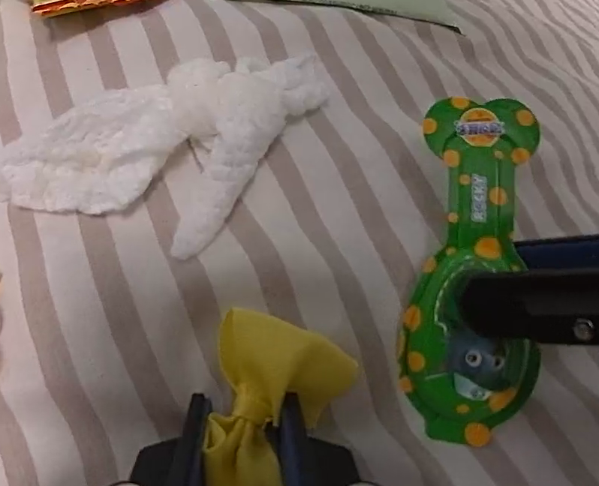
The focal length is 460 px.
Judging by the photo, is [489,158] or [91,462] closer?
[91,462]

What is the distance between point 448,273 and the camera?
0.123 meters

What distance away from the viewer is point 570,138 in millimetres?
204

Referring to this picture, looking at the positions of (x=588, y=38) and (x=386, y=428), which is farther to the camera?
(x=588, y=38)

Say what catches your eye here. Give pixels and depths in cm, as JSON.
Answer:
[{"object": "knotted yellow wrapper", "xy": [281, 371], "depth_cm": 10.8}]

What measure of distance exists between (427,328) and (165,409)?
74 mm

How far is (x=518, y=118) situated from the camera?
0.122m

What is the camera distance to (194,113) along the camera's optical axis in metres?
0.147

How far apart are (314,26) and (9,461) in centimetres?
20.2

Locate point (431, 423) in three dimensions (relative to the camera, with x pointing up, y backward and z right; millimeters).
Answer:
(-51, -122, 39)

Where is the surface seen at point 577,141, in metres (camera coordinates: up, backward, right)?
(0.056, -0.204, 0.145)

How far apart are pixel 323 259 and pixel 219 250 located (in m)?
0.032

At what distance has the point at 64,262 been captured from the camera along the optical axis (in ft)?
0.398

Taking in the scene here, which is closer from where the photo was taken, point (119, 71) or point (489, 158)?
point (489, 158)

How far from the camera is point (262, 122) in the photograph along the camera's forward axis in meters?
0.149

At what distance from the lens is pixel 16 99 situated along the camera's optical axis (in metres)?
0.145

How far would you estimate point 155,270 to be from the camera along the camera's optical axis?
126 mm
